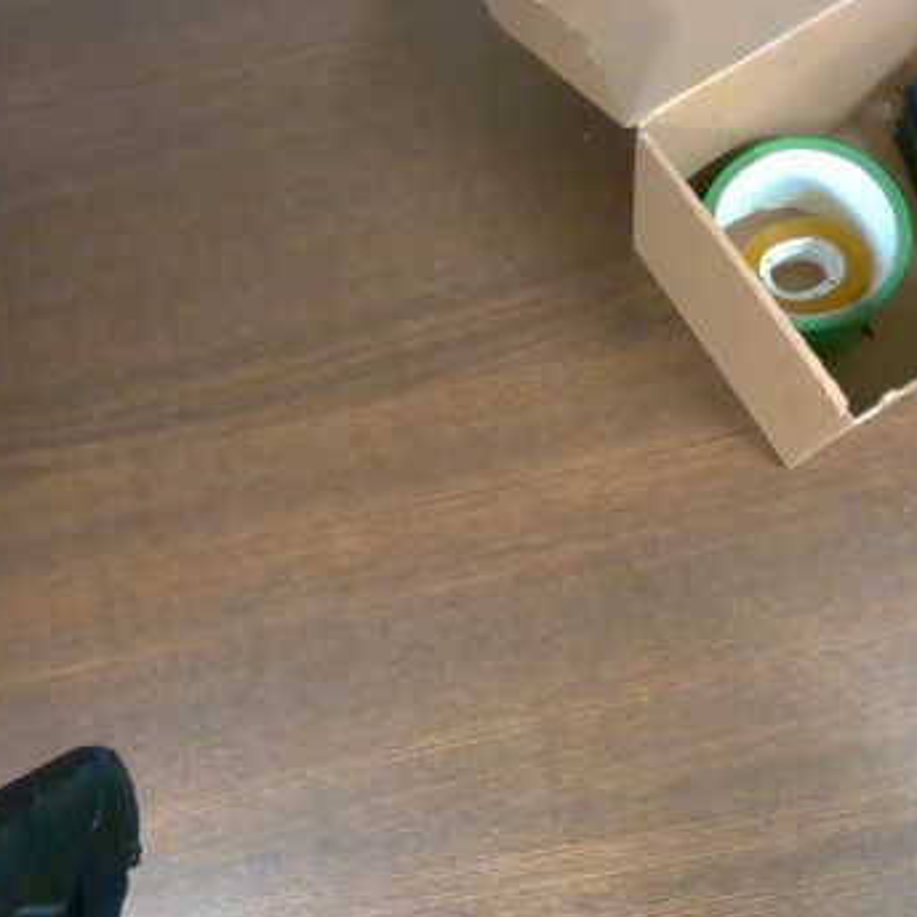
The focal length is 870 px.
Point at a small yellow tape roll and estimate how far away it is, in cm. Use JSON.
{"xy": [814, 241], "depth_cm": 40.4}
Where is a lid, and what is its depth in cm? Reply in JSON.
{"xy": [635, 51], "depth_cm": 33.5}
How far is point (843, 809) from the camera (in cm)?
37.5
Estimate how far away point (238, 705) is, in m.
0.400
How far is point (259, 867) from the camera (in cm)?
38.7
